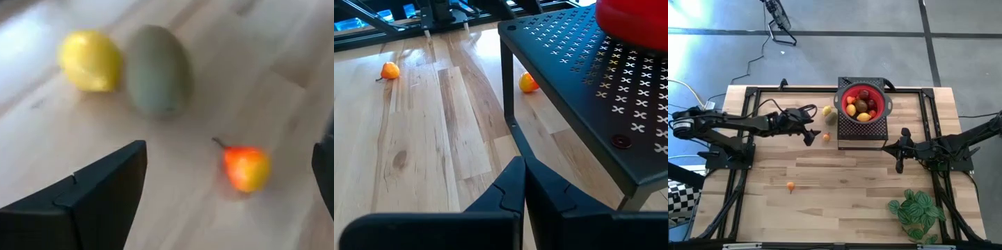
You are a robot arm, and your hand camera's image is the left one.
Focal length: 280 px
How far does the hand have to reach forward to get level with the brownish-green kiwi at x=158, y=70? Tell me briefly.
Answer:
That'd be 88 mm.
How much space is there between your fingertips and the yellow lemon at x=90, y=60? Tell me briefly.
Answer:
Distance is 135 mm.
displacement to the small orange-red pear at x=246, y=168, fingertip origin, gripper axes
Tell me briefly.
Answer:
Go 16 mm right, 43 mm down and 63 mm forward.
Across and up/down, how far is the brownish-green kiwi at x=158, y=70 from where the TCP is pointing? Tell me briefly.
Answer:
Shift it 43 mm left and 18 mm up.
